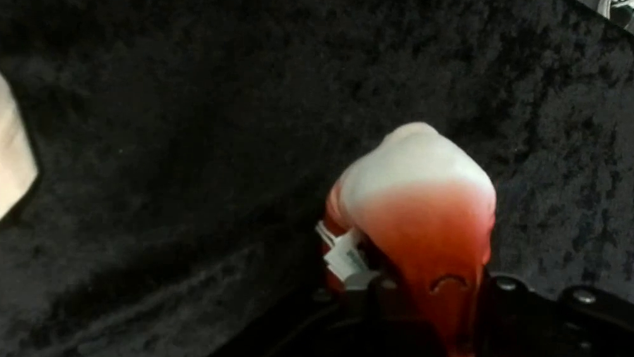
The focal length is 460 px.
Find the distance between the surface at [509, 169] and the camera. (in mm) 219 millimeters
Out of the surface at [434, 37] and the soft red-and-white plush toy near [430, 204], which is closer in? The soft red-and-white plush toy near [430, 204]
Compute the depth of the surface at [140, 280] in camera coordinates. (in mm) 189 millimeters
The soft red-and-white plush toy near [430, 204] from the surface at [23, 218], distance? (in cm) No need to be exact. 15 centimeters
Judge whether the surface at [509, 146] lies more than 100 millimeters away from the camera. Yep
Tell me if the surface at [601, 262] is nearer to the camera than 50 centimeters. Yep
